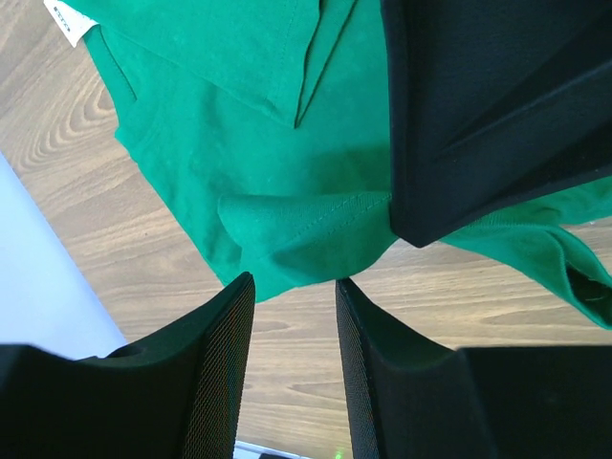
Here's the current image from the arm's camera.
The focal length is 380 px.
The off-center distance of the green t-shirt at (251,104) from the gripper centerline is 1.0 inches left.
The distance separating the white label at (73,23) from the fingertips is 9.3 inches.
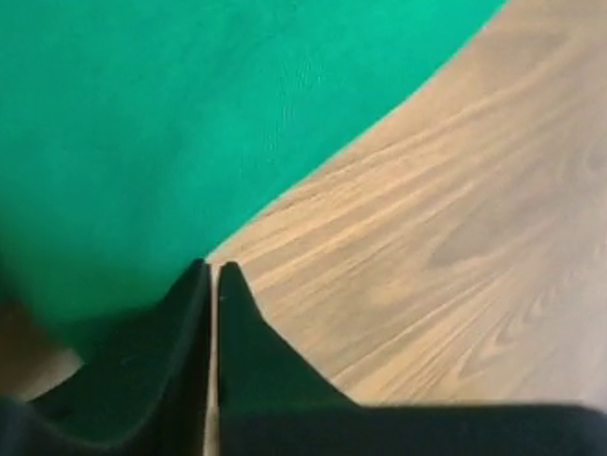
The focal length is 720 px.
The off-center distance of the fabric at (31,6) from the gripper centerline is 1.1 inches left.
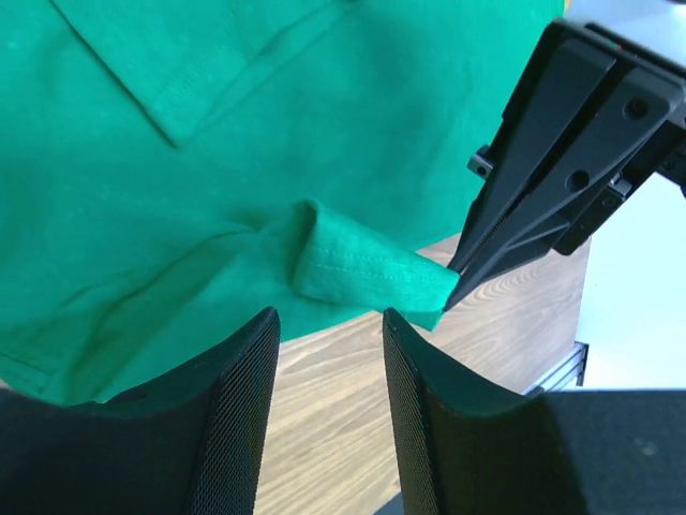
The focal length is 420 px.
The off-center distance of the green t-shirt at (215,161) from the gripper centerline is 2.4 inches left.
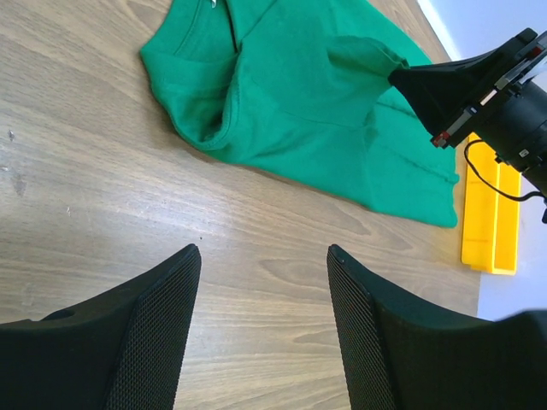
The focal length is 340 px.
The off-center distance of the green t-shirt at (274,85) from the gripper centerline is 0.2 inches right.
